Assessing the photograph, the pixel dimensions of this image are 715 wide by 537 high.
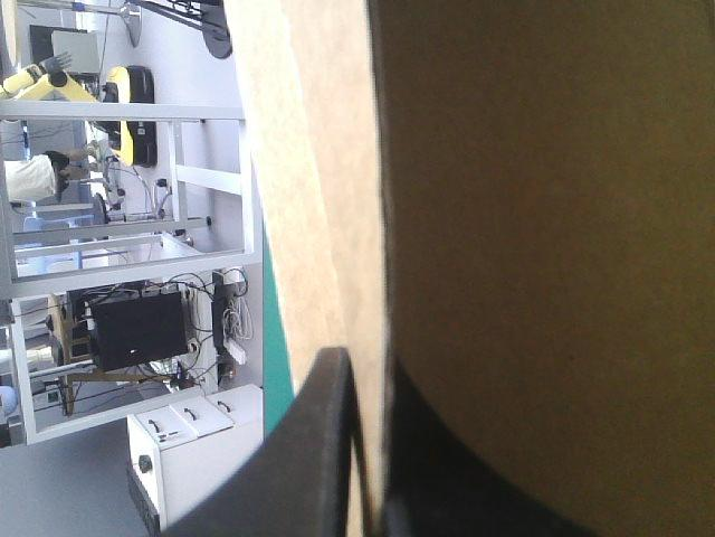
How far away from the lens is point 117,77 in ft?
11.639

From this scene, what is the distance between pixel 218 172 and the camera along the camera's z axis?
7.506 ft

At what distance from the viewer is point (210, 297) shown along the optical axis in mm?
2505

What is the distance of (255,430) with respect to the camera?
203.6 centimetres

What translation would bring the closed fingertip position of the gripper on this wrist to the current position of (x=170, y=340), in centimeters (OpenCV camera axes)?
(-84.3, 42.7, 243.5)

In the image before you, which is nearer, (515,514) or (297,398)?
(515,514)

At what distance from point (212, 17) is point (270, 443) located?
2.643m

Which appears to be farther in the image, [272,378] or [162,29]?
[162,29]

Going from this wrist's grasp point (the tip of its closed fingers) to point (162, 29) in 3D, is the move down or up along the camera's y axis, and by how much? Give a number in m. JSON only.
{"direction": "up", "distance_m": 1.217}

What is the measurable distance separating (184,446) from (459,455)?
6.550 ft

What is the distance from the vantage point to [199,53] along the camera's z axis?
107.19 inches

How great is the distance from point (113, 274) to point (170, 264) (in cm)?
19.2

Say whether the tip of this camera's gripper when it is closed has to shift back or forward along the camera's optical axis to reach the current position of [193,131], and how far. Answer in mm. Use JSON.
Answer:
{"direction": "forward", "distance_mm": 2675}

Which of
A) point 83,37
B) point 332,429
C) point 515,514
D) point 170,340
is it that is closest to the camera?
point 515,514

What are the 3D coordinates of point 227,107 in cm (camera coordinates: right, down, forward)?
(-44.5, -47.1, 196.2)

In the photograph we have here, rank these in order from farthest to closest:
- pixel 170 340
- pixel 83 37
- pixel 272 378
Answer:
pixel 83 37 → pixel 170 340 → pixel 272 378

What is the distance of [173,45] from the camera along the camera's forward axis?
9.896ft

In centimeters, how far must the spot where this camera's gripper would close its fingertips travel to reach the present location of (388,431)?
3.7

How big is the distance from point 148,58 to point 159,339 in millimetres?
1850

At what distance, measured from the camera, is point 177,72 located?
9.896 ft

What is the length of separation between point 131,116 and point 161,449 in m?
1.088

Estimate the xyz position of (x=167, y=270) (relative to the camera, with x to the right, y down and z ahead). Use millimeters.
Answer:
(-623, 98, 1856)

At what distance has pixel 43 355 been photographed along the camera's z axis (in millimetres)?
2808

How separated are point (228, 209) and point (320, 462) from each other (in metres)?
2.514

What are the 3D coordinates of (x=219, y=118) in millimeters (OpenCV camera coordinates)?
(-470, -433, 1950)

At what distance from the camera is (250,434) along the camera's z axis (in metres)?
2.026

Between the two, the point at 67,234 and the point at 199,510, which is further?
the point at 67,234
